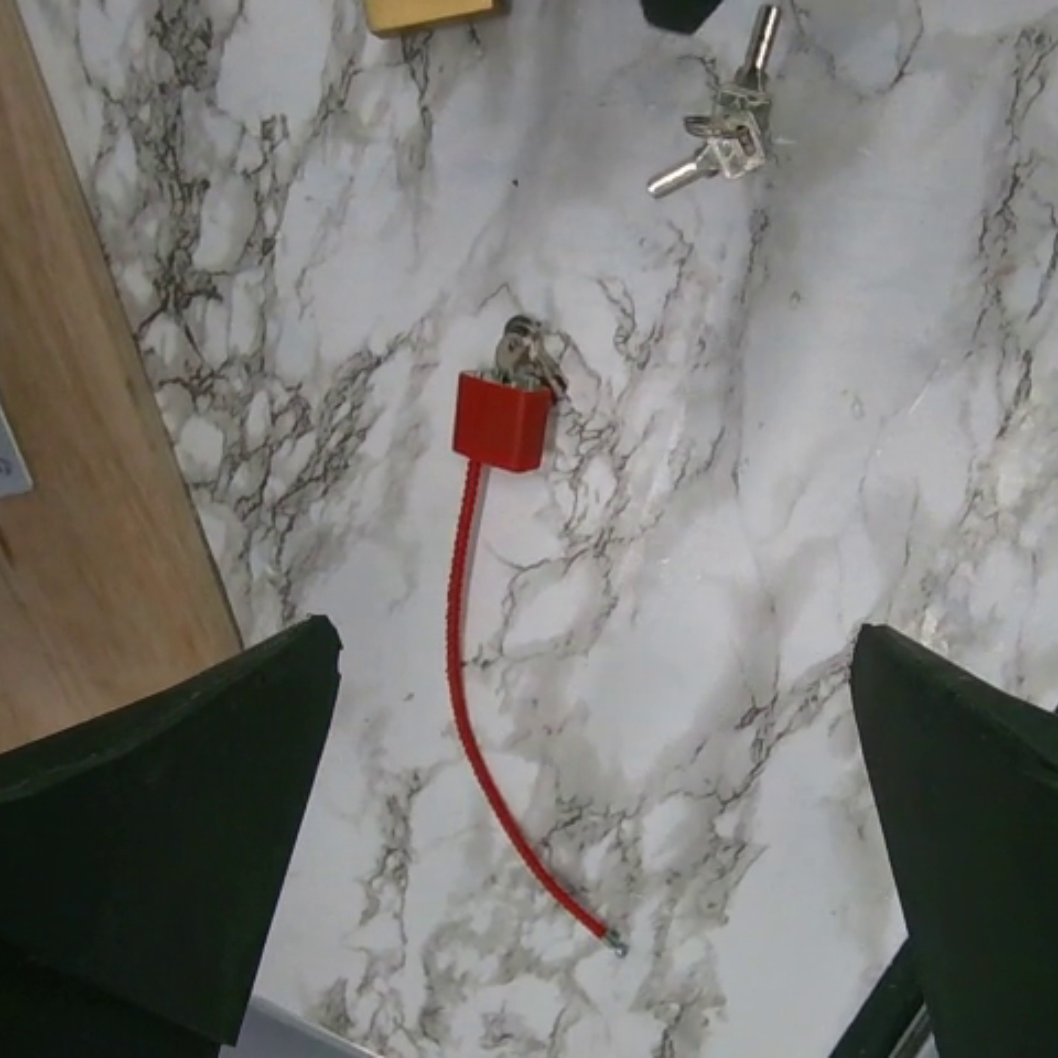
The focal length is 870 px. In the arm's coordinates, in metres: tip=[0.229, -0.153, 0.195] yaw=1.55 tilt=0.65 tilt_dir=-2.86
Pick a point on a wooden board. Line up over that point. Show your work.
Wooden board: at (73, 600)
Going straight down, the gripper lands at: (722, 466)
Error right in the picture ≈ -0.295 m
Error up in the picture ≈ -0.072 m
Picture right, in the arm's axes = (cos(yaw), sin(yaw)) = (cos(1.55), sin(1.55)) = (0.021, 1.000)
Picture up, in the arm's axes = (-sin(yaw), cos(yaw)) = (-1.000, 0.021)
Move = error right × picture right + error up × picture up = -0.295 × (0.021, 1.000) + (-0.072) × (-1.000, 0.021) = (0.066, -0.297) m
New position = tip + move = (0.229, -0.153) + (0.066, -0.297) = (0.295, -0.450) m
Distance to move = √(0.066² + (-0.297)²) = 0.304 m
Lined up before moving (within 0.02 m)? 0.304 ≥ 0.02, so no
